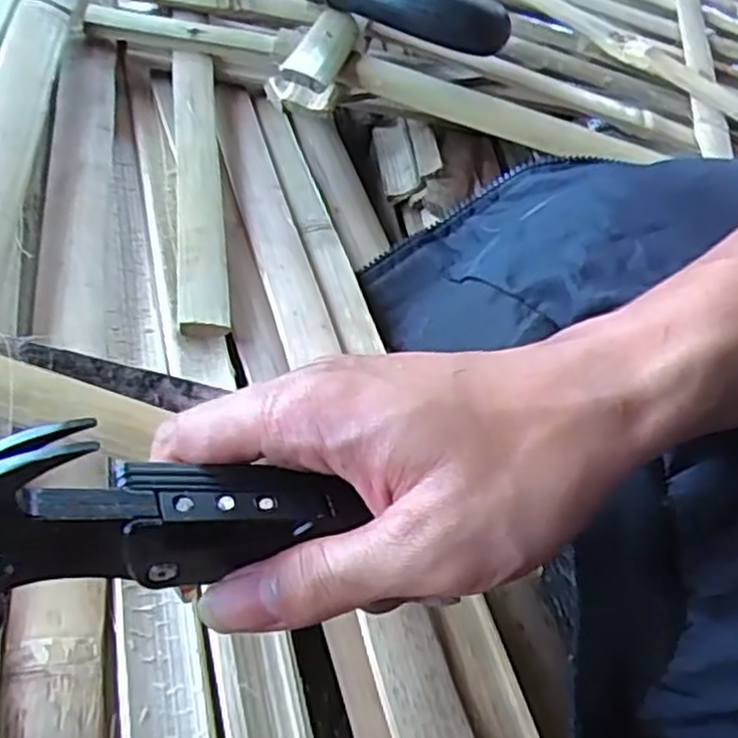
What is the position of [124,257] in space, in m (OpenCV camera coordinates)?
(-0.118, -0.053, 0.374)

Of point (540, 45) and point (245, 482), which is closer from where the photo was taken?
point (245, 482)

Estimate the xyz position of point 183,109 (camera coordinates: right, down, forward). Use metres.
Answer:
(-0.104, -0.145, 0.434)

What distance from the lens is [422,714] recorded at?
266 millimetres

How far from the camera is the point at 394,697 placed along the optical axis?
0.269m

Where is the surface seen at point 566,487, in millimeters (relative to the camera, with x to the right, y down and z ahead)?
(50, 30, 195)

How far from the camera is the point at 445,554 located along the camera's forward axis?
187 millimetres

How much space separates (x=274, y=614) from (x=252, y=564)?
1.4cm

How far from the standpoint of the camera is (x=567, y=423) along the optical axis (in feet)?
0.651

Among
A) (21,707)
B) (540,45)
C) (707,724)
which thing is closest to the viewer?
(21,707)

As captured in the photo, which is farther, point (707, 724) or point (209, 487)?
point (707, 724)

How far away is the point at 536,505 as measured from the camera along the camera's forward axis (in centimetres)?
19.3

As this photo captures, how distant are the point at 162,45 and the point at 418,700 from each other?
0.394 m

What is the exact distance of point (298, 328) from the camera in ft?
1.216

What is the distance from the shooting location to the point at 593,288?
315 mm

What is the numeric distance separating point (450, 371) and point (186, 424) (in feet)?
0.239

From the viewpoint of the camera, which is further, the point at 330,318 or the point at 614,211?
the point at 330,318

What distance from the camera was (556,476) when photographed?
195 millimetres

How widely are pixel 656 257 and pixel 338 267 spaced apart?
16.3 centimetres

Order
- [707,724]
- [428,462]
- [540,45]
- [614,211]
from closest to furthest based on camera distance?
[428,462] < [707,724] < [614,211] < [540,45]

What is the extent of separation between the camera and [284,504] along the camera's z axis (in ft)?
0.674

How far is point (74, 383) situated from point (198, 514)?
95 mm

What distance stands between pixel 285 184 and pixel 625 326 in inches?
10.56
